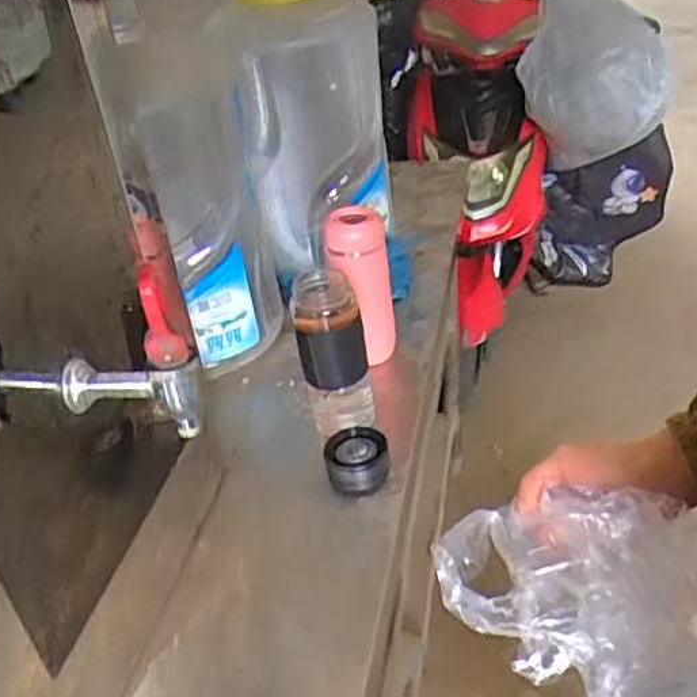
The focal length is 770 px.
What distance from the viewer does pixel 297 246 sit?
1164 mm

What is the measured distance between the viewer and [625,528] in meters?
0.483

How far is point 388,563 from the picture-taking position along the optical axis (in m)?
0.722

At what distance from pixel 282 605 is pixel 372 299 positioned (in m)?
0.389

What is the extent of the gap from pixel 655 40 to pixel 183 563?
1393 millimetres

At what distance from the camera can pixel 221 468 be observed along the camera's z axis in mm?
866

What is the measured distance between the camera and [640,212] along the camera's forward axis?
2147mm

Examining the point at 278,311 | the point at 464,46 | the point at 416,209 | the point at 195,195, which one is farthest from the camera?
the point at 464,46

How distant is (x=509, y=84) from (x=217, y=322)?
3.420 ft

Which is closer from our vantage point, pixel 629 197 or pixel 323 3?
pixel 323 3

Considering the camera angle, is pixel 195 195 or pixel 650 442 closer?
pixel 650 442

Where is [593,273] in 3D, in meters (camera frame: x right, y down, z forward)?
(0.760, -0.234, 2.376)

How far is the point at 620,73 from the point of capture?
1.546 metres

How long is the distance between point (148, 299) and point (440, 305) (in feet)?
2.229

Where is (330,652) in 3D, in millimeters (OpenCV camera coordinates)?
(-16, 260, 650)

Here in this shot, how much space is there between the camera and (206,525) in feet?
2.554

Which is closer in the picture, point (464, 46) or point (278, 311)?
point (278, 311)

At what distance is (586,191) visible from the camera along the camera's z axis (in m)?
2.042

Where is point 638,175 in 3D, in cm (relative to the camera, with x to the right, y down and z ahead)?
(76.8, -45.8, 203.4)

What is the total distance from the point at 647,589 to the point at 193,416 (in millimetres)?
326

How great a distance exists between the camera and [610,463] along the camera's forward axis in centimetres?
51.6

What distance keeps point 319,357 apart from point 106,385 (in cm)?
30.1

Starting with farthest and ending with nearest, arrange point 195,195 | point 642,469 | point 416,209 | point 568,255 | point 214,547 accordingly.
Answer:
point 568,255, point 416,209, point 195,195, point 214,547, point 642,469
